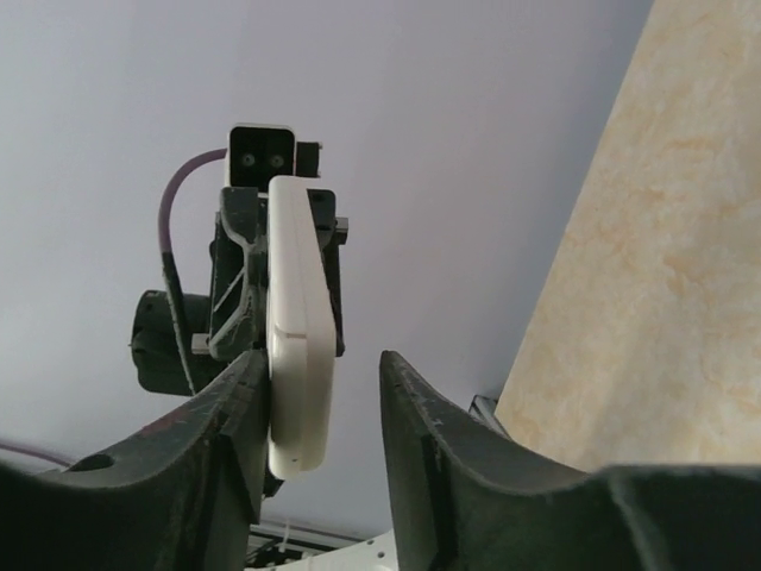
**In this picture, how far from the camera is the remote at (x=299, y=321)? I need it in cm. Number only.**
13.1

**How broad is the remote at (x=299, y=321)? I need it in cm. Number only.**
1.8

